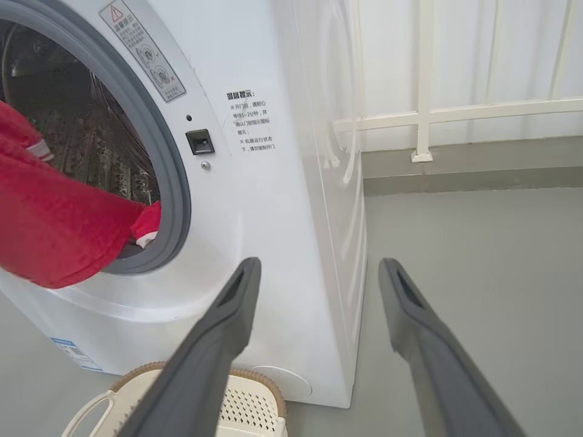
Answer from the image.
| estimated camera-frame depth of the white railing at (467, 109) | 103.7 cm. |
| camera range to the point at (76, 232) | 34.0 cm. |
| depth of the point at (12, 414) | 61.5 cm. |
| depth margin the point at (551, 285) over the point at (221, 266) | 23.7 cm. |
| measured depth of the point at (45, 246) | 32.0 cm. |
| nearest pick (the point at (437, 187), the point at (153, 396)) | The point at (153, 396). |
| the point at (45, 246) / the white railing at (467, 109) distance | 121.1 cm. |
